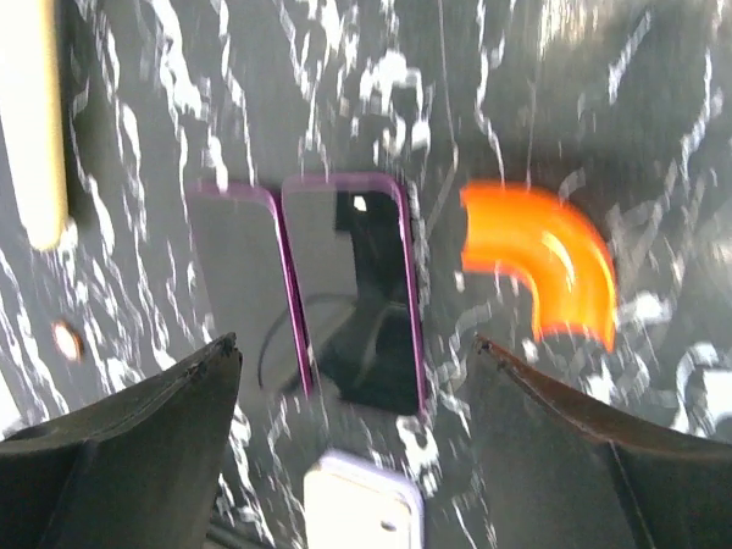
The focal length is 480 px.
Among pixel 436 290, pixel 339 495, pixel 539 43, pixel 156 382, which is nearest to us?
pixel 156 382

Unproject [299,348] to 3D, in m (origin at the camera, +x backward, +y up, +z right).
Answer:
(-0.310, -0.048, -0.043)

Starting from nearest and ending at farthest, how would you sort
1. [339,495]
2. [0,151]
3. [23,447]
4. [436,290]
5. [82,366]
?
[23,447] → [436,290] → [339,495] → [0,151] → [82,366]

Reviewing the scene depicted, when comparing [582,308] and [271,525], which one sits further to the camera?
[271,525]

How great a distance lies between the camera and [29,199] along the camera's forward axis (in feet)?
1.11

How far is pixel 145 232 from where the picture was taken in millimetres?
337

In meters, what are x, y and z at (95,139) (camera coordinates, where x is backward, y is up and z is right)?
(-0.323, 0.092, -0.185)

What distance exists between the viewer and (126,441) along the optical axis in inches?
2.95

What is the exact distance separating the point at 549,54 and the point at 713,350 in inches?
5.53

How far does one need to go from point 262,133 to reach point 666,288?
0.684 ft

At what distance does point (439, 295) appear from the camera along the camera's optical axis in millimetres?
251

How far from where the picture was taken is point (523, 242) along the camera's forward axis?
204mm

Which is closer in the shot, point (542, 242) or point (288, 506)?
point (542, 242)

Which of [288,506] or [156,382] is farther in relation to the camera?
[288,506]

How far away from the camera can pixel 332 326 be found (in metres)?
0.29

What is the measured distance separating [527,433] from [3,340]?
0.62 metres

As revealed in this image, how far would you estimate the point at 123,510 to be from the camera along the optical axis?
7.4 cm

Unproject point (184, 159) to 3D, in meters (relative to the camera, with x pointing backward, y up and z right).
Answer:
(-0.293, 0.071, -0.112)

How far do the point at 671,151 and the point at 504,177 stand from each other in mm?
63

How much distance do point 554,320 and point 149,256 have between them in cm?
27.8

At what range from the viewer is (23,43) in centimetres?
27.5

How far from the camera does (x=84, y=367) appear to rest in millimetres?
462

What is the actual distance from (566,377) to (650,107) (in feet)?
0.42
